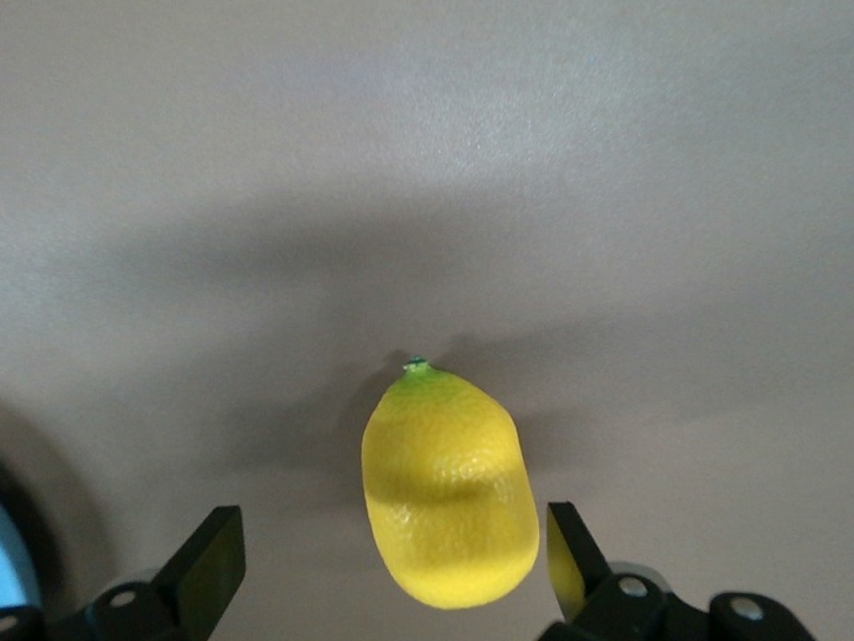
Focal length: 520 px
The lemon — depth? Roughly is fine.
16 centimetres.
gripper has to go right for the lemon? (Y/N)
Y
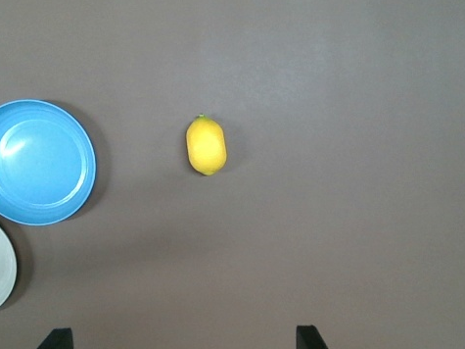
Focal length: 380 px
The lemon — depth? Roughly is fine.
56 centimetres.
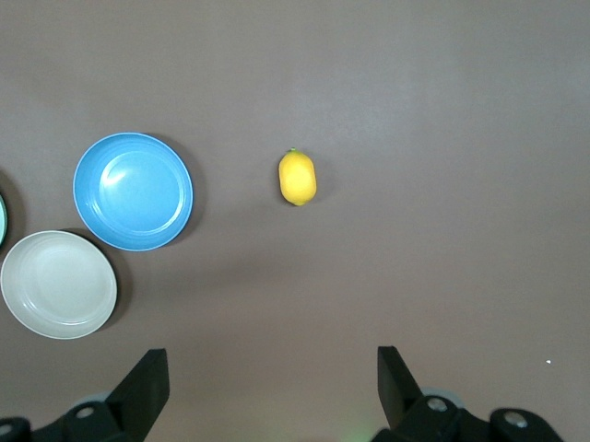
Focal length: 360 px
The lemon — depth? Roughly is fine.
56 centimetres.
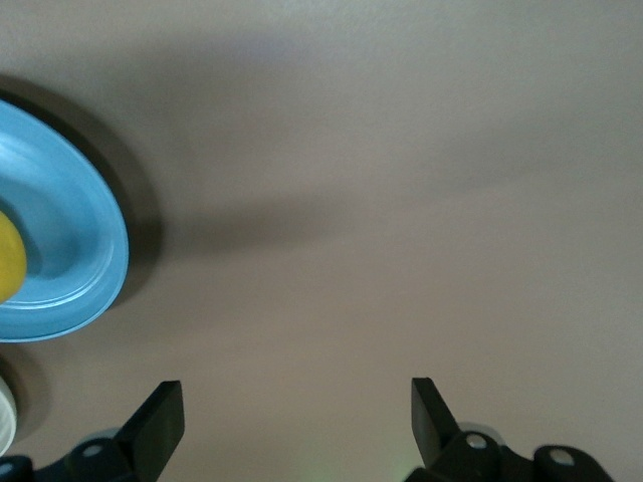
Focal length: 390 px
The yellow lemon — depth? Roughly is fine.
27 centimetres.
